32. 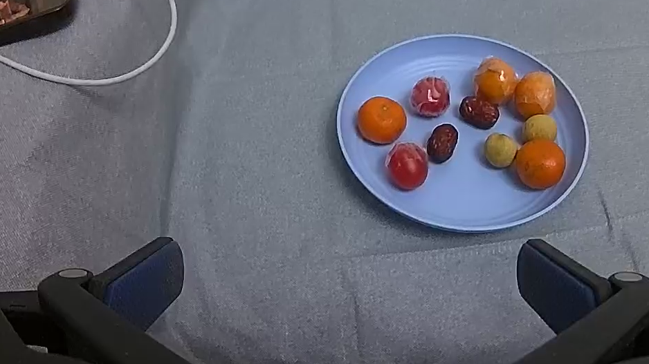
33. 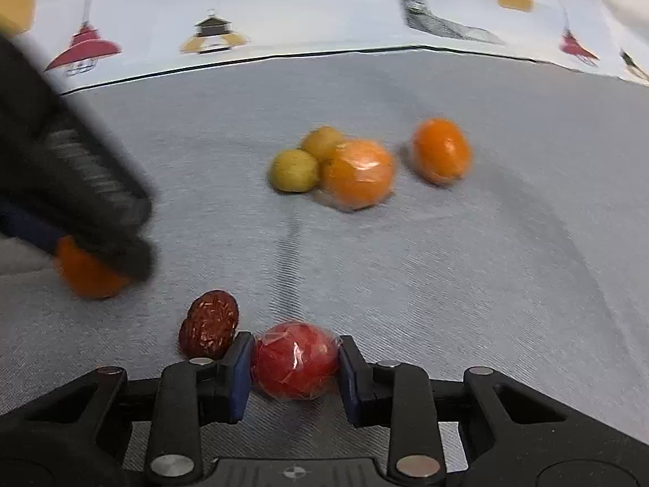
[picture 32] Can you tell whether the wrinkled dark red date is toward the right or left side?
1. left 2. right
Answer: 2.
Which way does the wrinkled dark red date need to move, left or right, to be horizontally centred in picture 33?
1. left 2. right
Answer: 2.
